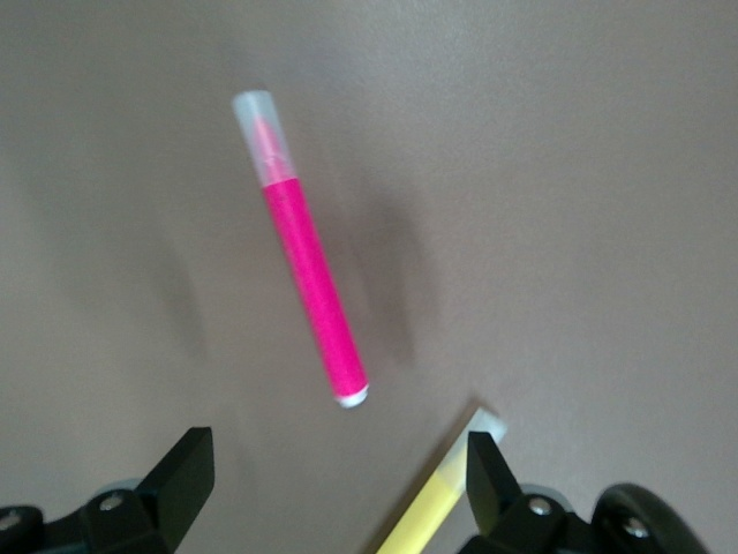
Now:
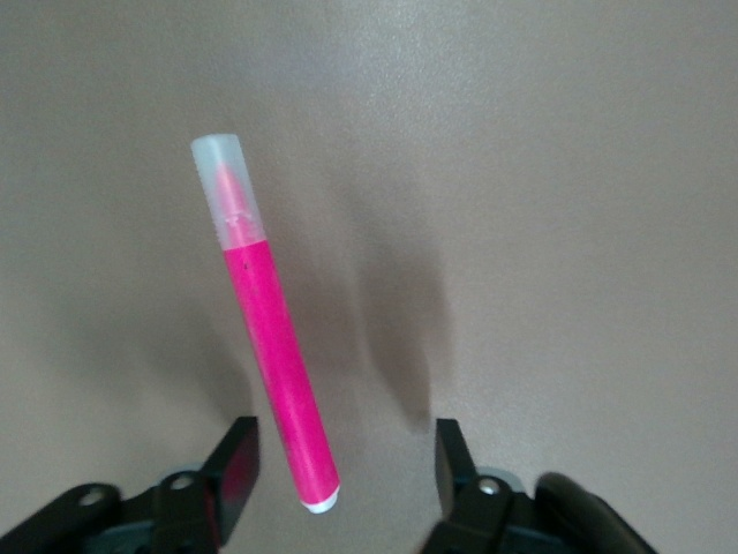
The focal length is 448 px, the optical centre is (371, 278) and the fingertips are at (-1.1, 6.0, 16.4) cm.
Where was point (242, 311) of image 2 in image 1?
[279, 233]
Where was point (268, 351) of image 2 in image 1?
[303, 268]
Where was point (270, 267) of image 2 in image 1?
[301, 200]
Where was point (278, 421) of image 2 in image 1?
[314, 328]
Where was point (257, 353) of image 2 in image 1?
[293, 269]
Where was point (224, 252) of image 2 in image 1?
[261, 189]
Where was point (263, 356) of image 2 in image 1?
[299, 272]
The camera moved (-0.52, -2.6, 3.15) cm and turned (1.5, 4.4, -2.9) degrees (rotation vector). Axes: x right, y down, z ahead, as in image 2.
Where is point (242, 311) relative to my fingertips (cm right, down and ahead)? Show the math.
In image 1: (279, 233)
Lens distortion: small
With the camera's turn undone = (279, 233) rotated by (-1.5, -4.4, 2.9) degrees = (245, 239)
Shift in y = 239 - 311 = -72 px
Pixels from centre = 239 - 278 = -39 px
Depth = (focal length * move down - pixels from centre * move ahead) / shift = (448 * (-2.6) - (-39) * 3.15) / (-72) = (-1164.8 - (-122.85)) / (-72) = -1041.95 / (-72) = 14.5 cm
Right of the camera = (x - centre x) * depth / focal length = (242 - 371) * 14.5 / 448 = -4.2 cm
Down from the camera = (y - centre y) * depth / focal length = (311 - 278) * 14.5 / 448 = 1.1 cm
Offset = (right, down, depth) - fingertips = (-4.2, 1.1, 14.5) - (-1.1, 6.0, 16.4) = (-3.1, -4.9, -1.9) cm
Would the fingertips close on that exact spot? no
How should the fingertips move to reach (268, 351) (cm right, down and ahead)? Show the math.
In image 1: (303, 268)
Lens distortion: small
With the camera's turn undone = (303, 268) rotated by (-1.5, -4.4, 2.9) degrees = (268, 275)
Shift in y = 275 - 351 = -76 px
Pixels from centre = 275 - 278 = -3 px
Depth = (focal length * move down - pixels from centre * move ahead) / shift = (448 * (-2.6) - (-3) * 3.15) / (-76) = (-1164.8 - (-9.45)) / (-76) = -1155.35 / (-76) = 15.2 cm
Right of the camera = (x - centre x) * depth / focal length = (268 - 371) * 15.2 / 448 = -3.5 cm
Down from the camera = (y - centre y) * depth / focal length = (351 - 278) * 15.2 / 448 = 2.5 cm
Offset = (right, down, depth) - fingertips = (-3.5, 2.5, 15.2) - (-1.1, 6.0, 16.4) = (-2.4, -3.5, -1.2) cm
Would the fingertips close on that exact spot? no
